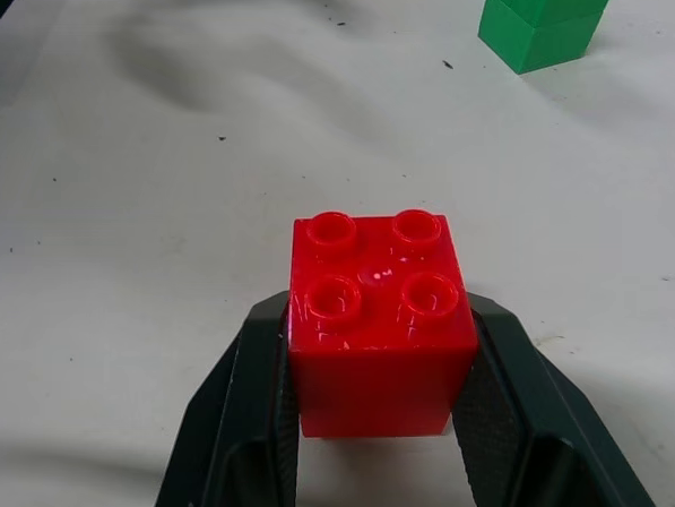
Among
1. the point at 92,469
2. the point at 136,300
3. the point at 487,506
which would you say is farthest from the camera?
the point at 136,300

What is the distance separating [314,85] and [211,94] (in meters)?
0.040

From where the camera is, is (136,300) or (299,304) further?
(136,300)

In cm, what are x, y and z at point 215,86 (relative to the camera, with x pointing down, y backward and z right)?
(-6.5, -17.2, -4.7)

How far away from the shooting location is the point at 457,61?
182 millimetres

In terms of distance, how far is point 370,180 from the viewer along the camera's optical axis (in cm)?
14.4

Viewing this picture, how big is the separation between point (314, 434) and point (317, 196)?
73mm

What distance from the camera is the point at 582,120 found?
0.534 feet

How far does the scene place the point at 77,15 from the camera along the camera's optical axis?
0.204 metres

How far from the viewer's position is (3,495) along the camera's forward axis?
0.091m

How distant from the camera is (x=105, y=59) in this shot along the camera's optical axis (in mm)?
183

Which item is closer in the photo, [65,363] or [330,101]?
[65,363]

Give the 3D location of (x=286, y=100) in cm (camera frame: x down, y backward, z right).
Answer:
(-5.8, -16.7, -1.9)

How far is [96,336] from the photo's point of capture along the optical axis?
11.2 centimetres

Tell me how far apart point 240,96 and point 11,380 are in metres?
0.118

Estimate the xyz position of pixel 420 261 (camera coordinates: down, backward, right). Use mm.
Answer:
(2, -81, 15)

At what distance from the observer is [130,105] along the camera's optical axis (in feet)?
0.544

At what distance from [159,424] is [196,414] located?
4.4 cm

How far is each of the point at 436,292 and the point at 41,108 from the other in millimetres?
169

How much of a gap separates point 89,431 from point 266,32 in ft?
0.553

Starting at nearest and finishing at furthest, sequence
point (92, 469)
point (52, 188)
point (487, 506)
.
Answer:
point (487, 506)
point (92, 469)
point (52, 188)

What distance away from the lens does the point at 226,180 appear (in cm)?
14.4
